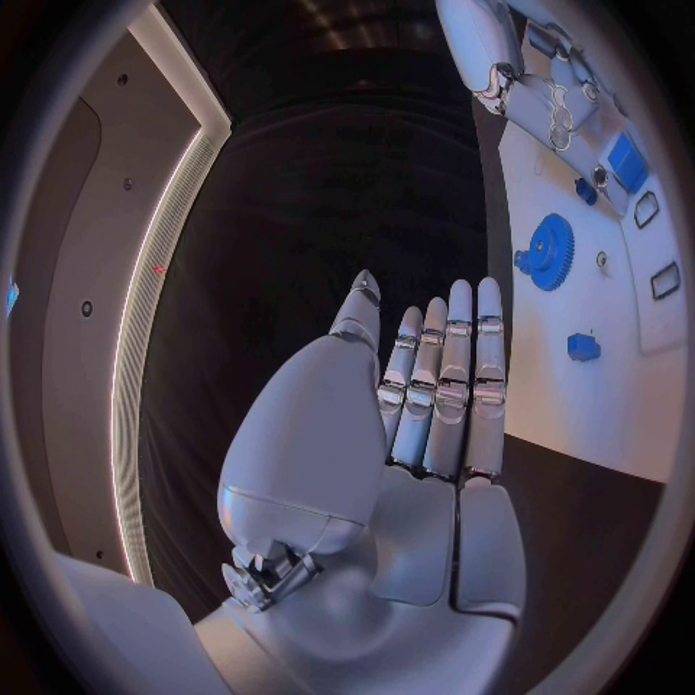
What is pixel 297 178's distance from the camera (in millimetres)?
682

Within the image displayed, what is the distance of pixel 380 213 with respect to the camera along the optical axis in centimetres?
59.9

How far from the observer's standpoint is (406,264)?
564mm

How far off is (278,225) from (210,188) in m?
0.655

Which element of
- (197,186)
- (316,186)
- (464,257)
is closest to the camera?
(464,257)

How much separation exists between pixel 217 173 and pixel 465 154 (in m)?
1.297

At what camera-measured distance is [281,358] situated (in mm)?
590

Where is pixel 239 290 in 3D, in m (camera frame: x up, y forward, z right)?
(0.174, 0.650, -0.414)

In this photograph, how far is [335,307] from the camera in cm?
58.3

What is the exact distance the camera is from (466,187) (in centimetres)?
55.4

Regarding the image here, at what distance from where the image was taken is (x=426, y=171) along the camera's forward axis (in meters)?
0.589

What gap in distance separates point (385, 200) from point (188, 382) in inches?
37.19

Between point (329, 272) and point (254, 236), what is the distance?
363 millimetres

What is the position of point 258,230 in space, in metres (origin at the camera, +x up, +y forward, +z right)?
(0.374, 0.675, -0.367)

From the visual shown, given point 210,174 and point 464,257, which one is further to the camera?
point 210,174

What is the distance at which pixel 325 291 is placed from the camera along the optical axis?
59.3 centimetres

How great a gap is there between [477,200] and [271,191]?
815 millimetres

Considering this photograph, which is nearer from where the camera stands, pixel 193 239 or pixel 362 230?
pixel 362 230

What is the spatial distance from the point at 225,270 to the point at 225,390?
0.387 metres

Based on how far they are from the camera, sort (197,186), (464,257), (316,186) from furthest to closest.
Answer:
(197,186) → (316,186) → (464,257)

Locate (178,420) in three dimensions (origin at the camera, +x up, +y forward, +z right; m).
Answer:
(-0.246, 0.624, -0.734)

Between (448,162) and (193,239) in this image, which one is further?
(193,239)

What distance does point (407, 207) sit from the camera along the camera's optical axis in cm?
58.5
